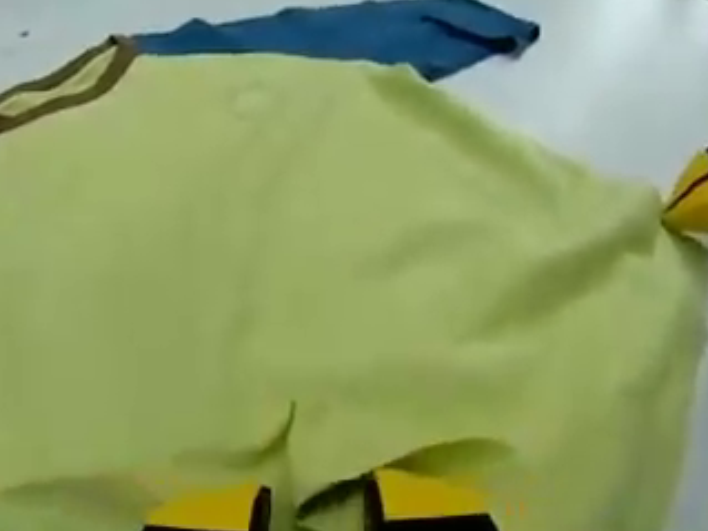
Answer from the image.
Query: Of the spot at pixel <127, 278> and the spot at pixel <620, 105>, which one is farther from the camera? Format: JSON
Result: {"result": "spot at pixel <620, 105>"}
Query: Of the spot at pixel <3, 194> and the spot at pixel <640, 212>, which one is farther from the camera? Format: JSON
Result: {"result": "spot at pixel <640, 212>"}
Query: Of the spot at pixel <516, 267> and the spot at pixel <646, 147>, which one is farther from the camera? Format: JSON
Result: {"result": "spot at pixel <646, 147>"}
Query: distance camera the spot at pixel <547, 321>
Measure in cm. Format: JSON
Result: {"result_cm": 18.6}
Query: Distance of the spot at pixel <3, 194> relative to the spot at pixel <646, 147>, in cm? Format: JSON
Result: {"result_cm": 41.3}
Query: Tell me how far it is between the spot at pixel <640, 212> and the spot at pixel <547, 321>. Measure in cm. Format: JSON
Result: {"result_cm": 10.7}
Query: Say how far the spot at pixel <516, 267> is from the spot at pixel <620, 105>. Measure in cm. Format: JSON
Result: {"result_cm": 23.9}
